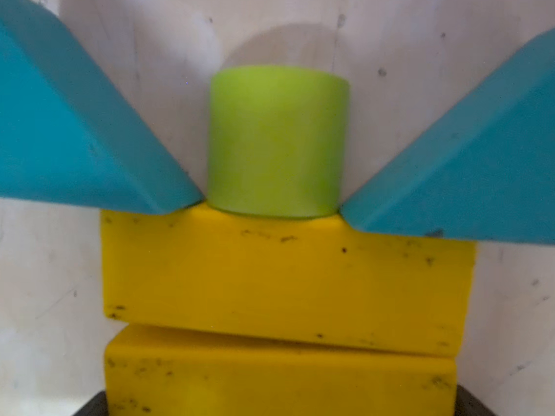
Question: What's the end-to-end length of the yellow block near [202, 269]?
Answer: ~9 centimeters

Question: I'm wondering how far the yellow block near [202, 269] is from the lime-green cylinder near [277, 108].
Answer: ~4 centimeters

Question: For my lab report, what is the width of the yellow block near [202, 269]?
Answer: ~3 centimeters

